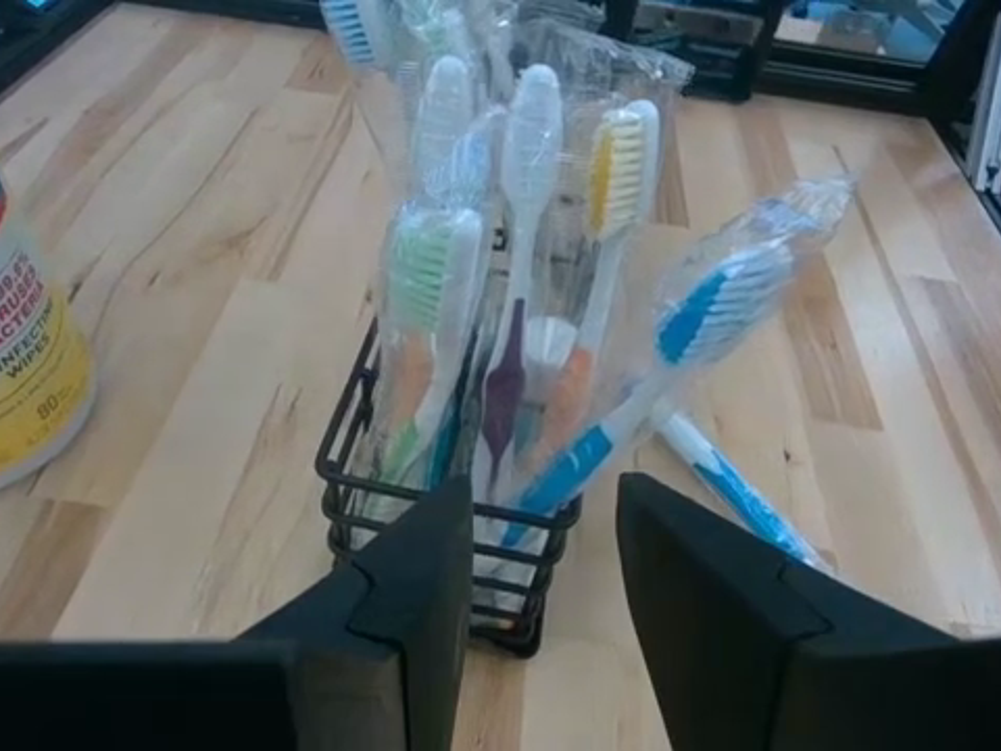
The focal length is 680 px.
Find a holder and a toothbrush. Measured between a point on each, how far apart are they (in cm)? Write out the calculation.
Holder: at (516, 635), depth ≈ 24.9 cm
Toothbrush: at (530, 159), depth ≈ 15.4 cm
Gap across the image ≈ 14.4 cm
Depth gap = 24.9 − 15.4 = 9.5 cm
Distance = √(gap across the image² + depth gap²) = √(14.4² + 9.5²) = 17.3 cm
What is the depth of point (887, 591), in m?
0.289
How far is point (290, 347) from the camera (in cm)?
34.9
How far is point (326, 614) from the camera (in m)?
0.062
